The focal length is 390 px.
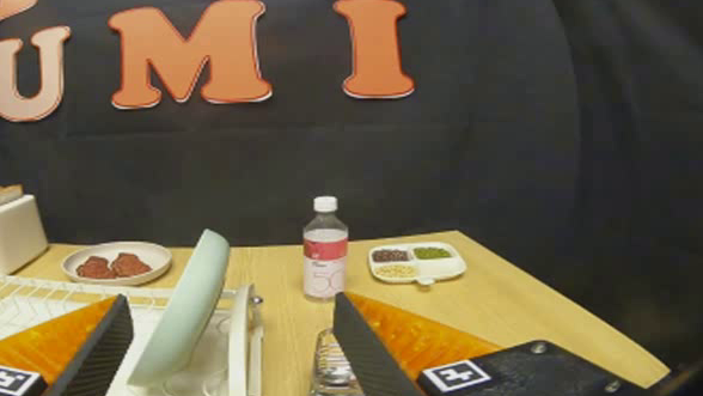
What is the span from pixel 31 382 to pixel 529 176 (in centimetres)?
95.8

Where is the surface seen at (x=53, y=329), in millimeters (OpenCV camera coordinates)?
(-85, 50, 88)

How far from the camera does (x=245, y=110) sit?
0.72 meters

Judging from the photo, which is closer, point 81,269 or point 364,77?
point 81,269

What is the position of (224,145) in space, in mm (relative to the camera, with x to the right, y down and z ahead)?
(-246, -118, 726)

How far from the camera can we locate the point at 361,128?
77.4 cm

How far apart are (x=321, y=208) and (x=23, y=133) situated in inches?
27.41

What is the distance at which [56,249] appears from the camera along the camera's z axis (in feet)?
2.15

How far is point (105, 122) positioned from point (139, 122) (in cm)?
7.6

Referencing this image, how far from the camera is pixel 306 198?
785 millimetres

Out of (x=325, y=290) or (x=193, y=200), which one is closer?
(x=325, y=290)

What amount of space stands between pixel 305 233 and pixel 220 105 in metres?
0.37

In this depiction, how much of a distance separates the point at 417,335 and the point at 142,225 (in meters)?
0.77

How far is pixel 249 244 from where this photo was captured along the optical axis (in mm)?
786

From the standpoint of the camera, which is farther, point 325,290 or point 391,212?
point 391,212

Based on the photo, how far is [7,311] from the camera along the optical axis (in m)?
0.38

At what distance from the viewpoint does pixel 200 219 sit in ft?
2.47

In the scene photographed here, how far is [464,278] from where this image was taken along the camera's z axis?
0.63 m

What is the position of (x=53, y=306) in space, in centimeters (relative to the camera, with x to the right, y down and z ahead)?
(-40.8, 19.7, 42.2)

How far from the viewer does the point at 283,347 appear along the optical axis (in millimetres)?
434

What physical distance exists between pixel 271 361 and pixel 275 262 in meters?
0.32
